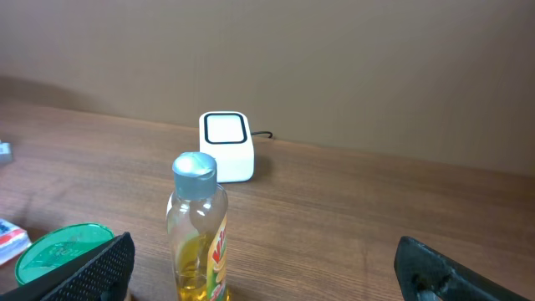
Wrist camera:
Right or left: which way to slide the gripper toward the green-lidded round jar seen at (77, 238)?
left
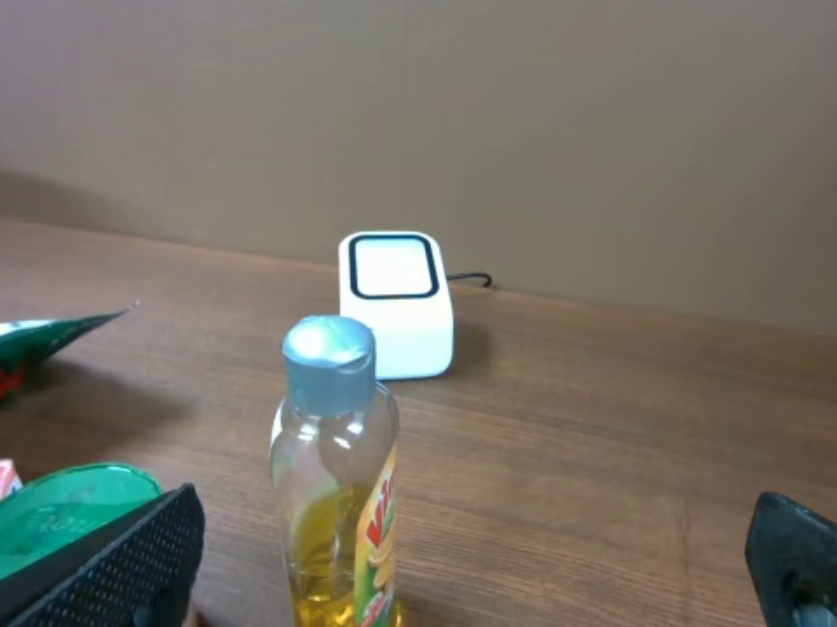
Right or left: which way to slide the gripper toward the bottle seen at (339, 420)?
left
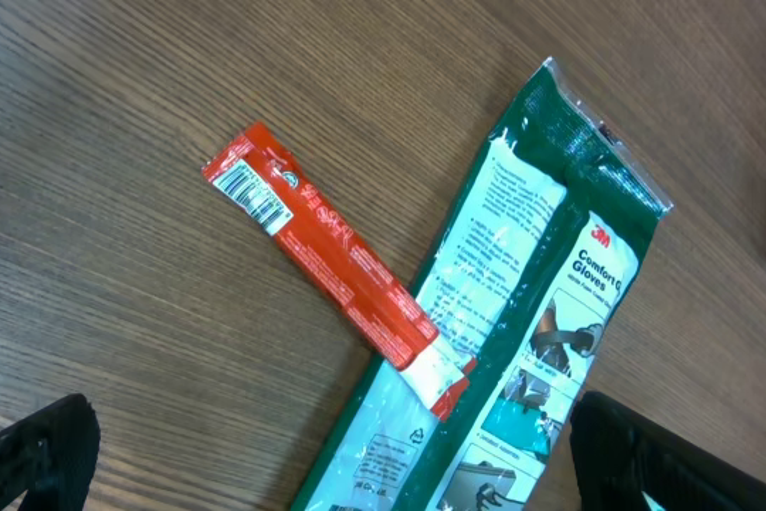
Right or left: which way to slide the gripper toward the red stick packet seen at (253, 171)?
left
